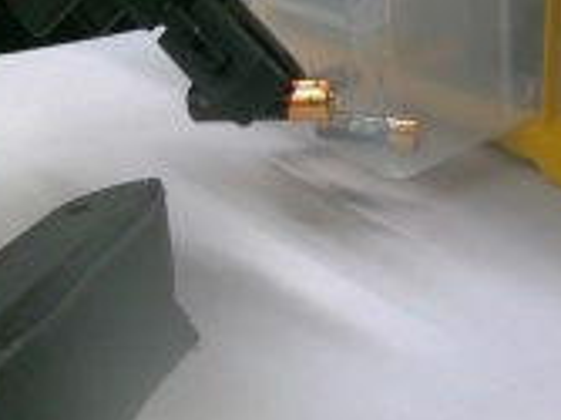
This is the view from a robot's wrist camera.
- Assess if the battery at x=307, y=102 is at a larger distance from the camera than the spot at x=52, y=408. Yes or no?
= Yes
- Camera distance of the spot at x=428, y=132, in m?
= 0.296
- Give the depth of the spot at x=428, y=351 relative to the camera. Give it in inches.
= 9.5
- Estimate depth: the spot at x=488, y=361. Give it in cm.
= 23.1
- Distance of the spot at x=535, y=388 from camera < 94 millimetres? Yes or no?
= No
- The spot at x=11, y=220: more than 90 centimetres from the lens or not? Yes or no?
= No
